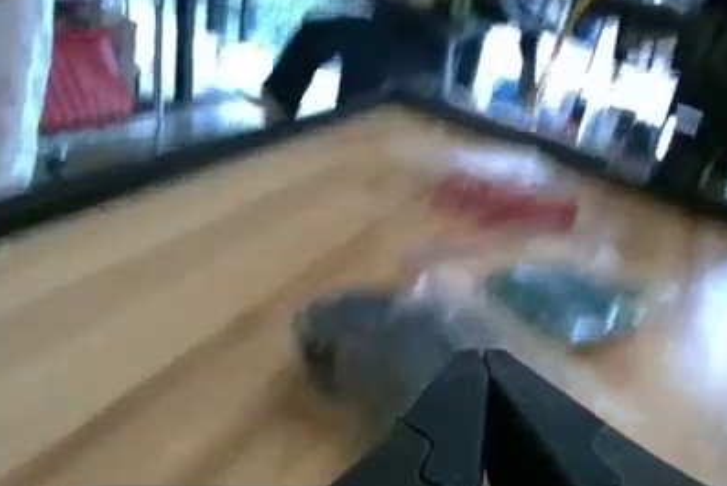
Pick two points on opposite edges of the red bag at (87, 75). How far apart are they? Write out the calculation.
True size ≈ 25.0 cm
Endpoints: (87, 30), (87, 125)
Size in the image = 125 - 30 = 95 px
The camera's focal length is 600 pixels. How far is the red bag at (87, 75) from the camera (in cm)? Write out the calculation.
Distance from the camera = focal length · true size / size in the image = 600 · 25.0 / 95 = 157.9 cm
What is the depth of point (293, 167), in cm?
52.6
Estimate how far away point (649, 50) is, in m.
0.532
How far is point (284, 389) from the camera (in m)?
0.297
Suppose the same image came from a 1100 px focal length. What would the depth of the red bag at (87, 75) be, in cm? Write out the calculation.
Distance from the camera = focal length · true size / size in the image = 1100 · 25.0 / 95 = 289.5 cm
